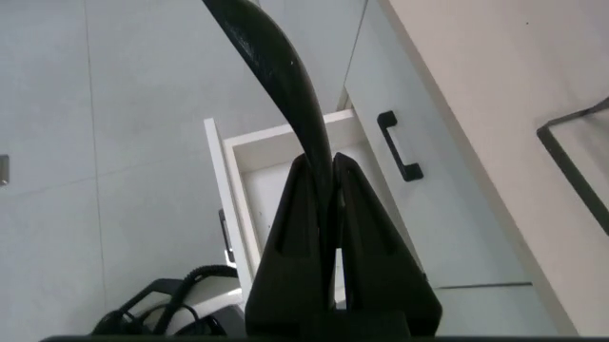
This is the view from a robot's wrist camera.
Which sits in front relative to the camera, the surface at <77, 62> or the black spoon at <276, 77>?
1: the surface at <77, 62>
2: the black spoon at <276, 77>
Answer: 2
What's nearer the camera in this picture, the surface at <545, 172> or the surface at <440, 133>?
1: the surface at <440, 133>
2: the surface at <545, 172>
Answer: 2
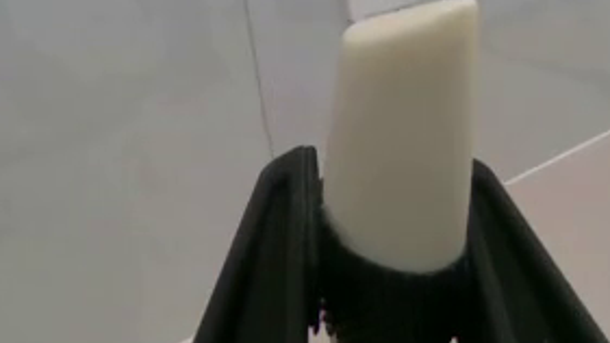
Which sits in front relative to the camera, the surface at <9, 46> or the white utensil at <400, 124>?
1: the surface at <9, 46>
2: the white utensil at <400, 124>
Answer: 2
What's nearer the camera in this picture, the surface at <202, 218> or the surface at <413, 326>?
1: the surface at <202, 218>
2: the surface at <413, 326>
Answer: 2
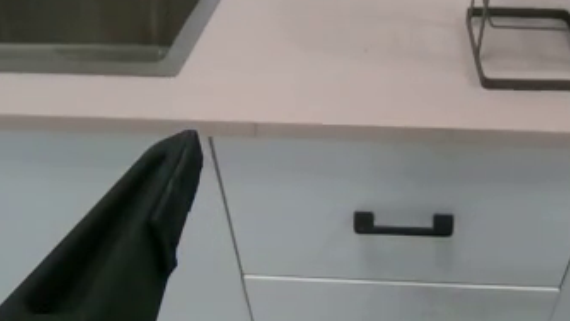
What's nearer the camera in this picture, the worktop at <343, 35> or the surface at <439, 125>?
1: the worktop at <343, 35>
2: the surface at <439, 125>
Answer: 2
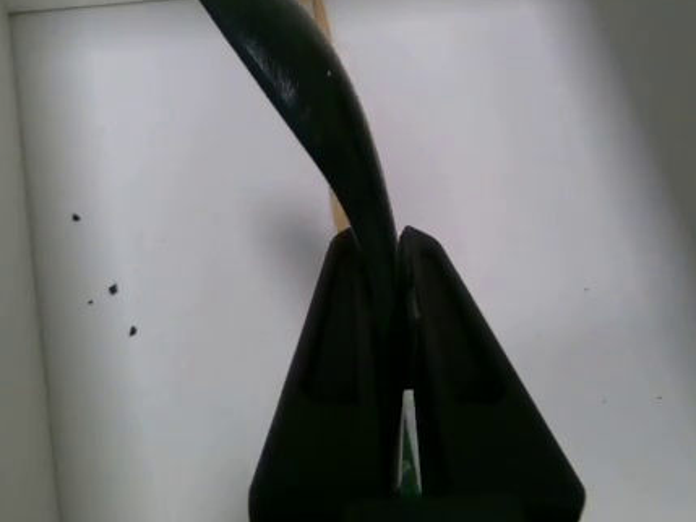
What's nearer the camera in this picture, the surface at <544, 326> or the surface at <30, 435>?
1: the surface at <544, 326>
2: the surface at <30, 435>
Answer: 2
